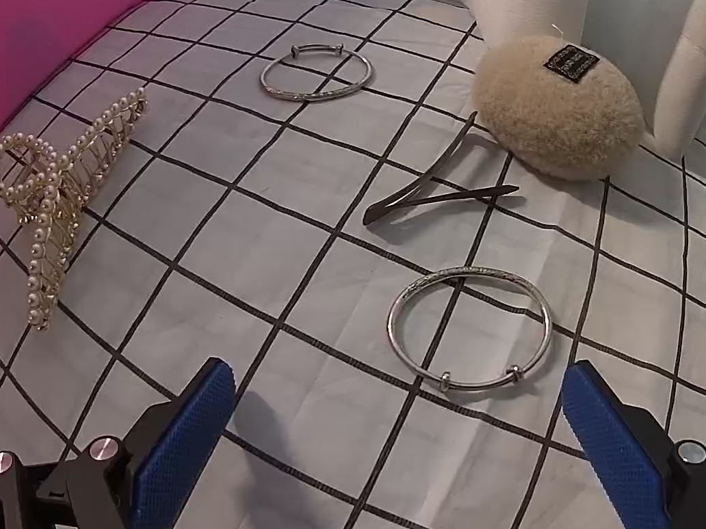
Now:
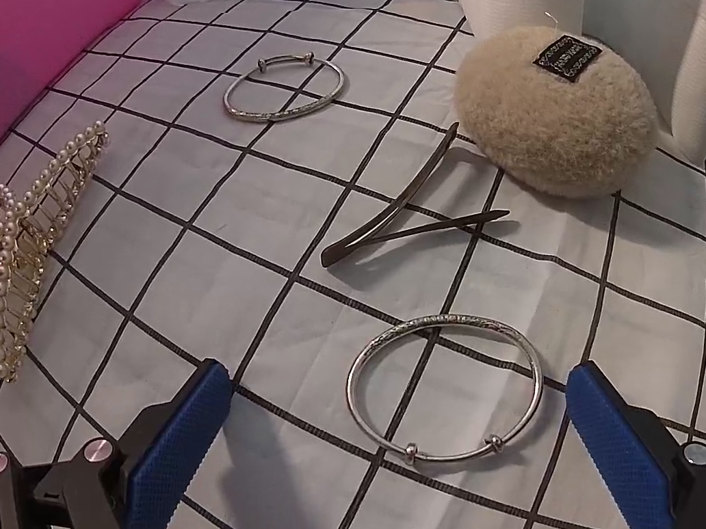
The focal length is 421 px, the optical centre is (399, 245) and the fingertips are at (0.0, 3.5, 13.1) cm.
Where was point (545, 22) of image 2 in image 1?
[552, 33]
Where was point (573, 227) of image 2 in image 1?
[571, 204]
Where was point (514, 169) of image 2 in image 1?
[523, 153]
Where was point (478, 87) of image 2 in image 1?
[497, 84]
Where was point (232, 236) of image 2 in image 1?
[277, 196]
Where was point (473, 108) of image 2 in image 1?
[491, 100]
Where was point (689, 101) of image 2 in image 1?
[670, 107]
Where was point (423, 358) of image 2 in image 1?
[451, 303]
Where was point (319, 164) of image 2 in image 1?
[353, 140]
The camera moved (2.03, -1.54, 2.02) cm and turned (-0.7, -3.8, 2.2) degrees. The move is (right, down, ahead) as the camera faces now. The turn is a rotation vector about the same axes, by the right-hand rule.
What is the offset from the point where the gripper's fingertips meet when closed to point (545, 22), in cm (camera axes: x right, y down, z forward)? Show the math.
Match in image 1: (552, 33)
Lens distortion: too large to triangulate
Depth ≈ 14.4 cm
Right of the camera ≈ 5.8 cm
Down from the camera ≈ -8.9 cm
From the fingertips = (right, down, depth) - fingertips = (5.8, -8.9, 14.4) - (0.0, 3.5, 13.1) = (5.8, -12.4, 1.3) cm
Between the fingers? no
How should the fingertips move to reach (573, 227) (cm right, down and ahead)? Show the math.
Match in image 1: (571, 204)
Lens distortion: small
With the camera's turn undone = (571, 204) rotated by (0.7, 3.8, -2.2) degrees = (603, 190)
Shift in y = 190 - 227 = -37 px
Pixels from centre = 190 - 245 = -55 px
Depth = (focal length × move down - pixels from centre × move ahead) / shift = (421 × (-1.54) - (-55) × 2.02) / (-37) = (-648.34 - (-111.1)) / (-37) = -537.24 / (-37) = 14.5 cm
Right of the camera ≈ 6.4 cm
Down from the camera ≈ -0.7 cm
From the fingertips = (right, down, depth) - fingertips = (6.4, -0.7, 14.5) - (0.0, 3.5, 13.1) = (6.4, -4.2, 1.4) cm
Between the fingers? no
